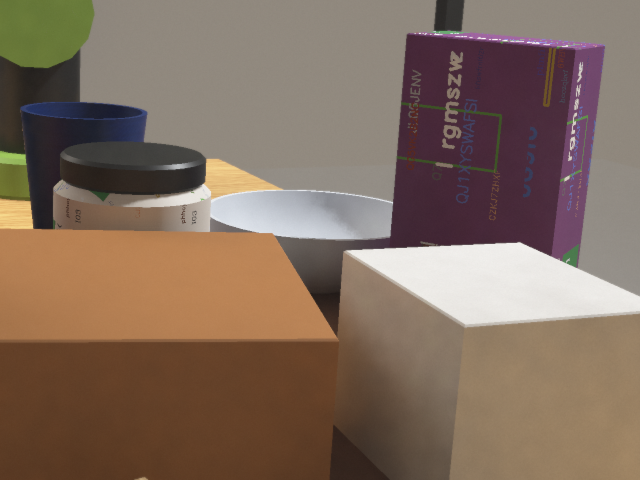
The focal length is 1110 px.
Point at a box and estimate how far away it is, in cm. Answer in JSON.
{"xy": [495, 141], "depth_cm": 59.8}
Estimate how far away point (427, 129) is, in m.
0.61
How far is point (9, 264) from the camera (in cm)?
47.7
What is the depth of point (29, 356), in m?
0.39
